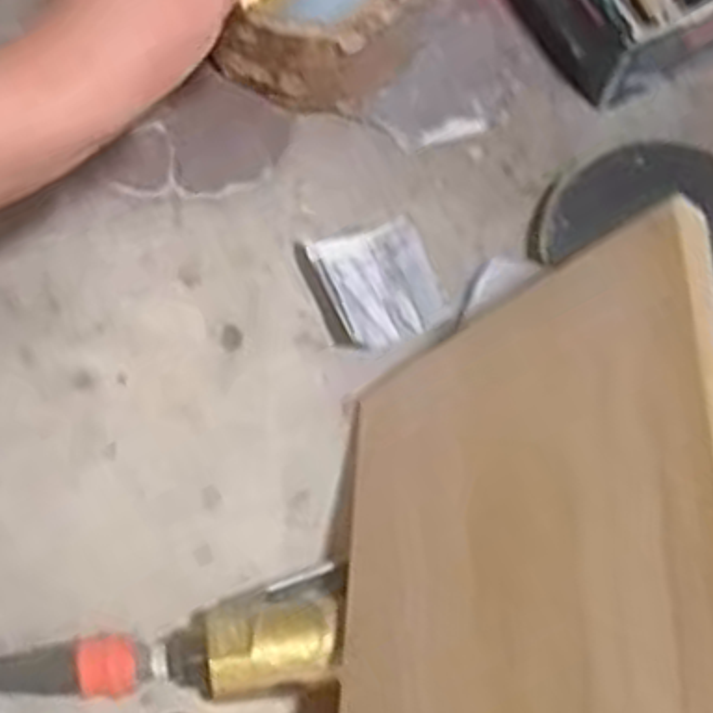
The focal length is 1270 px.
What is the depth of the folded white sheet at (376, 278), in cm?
60.7
